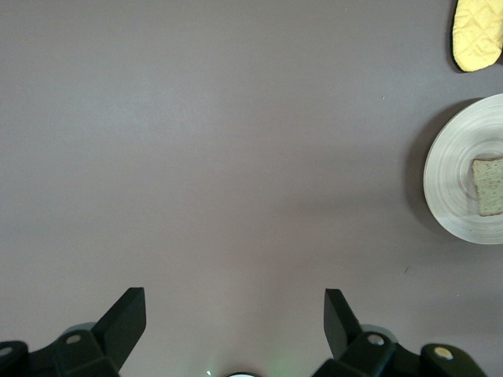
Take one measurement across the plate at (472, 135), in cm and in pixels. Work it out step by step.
Actual size ≈ 26.4 cm
Edges: (463, 110), (463, 239)
Size in pixels = 239 − 110 = 129 px
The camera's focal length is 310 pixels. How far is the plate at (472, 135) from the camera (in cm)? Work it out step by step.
Distance = focal length × actual size ÷ size in pixels = 310 × 26.4 ÷ 129 = 63.4 cm
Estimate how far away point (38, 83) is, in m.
0.589
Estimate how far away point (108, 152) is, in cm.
61.6
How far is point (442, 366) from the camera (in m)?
0.091
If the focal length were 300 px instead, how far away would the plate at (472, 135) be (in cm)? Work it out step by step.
Distance = focal length × actual size ÷ size in pixels = 300 × 26.4 ÷ 129 = 61.4 cm
